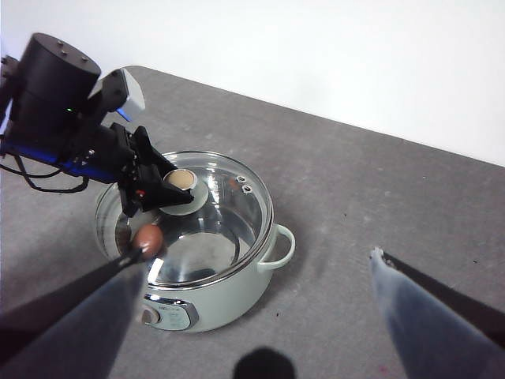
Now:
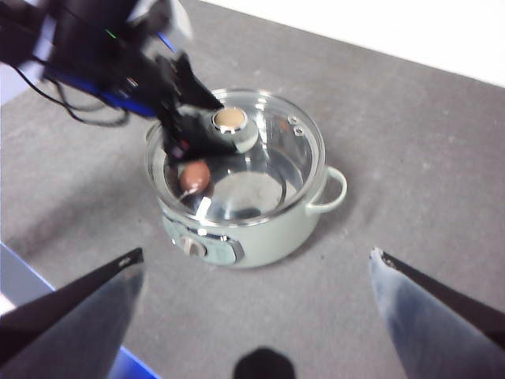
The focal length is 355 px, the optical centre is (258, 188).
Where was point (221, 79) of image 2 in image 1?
[174, 142]
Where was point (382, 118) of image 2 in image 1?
[325, 176]
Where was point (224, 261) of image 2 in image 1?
[178, 327]
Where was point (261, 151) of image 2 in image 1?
[214, 211]
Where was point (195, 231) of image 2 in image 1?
[147, 297]
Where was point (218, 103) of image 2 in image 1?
[172, 166]
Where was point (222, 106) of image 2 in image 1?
[175, 168]
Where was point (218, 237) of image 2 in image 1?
[172, 301]
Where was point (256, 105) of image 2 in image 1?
[207, 167]
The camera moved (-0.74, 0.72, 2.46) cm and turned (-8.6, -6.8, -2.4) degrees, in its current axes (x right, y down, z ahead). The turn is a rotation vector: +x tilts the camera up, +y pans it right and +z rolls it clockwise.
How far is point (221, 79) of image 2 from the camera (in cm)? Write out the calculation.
Same point in image 1: (174, 142)
Lens distortion: small
Without the rotation = (174, 142) rotated by (8.6, 6.8, 2.4) degrees = (219, 85)
Shift in y = 85 - 79 = 6 px, too small to triangulate
Depth ≈ 79.6 cm
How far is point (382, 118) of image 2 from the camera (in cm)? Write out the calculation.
Same point in image 1: (325, 176)
Lens distortion: small
Without the rotation = (325, 176) rotated by (8.6, 6.8, 2.4) degrees = (373, 125)
Shift in x = 373 - 382 = -9 px, too small to triangulate
Depth ≈ 68.9 cm
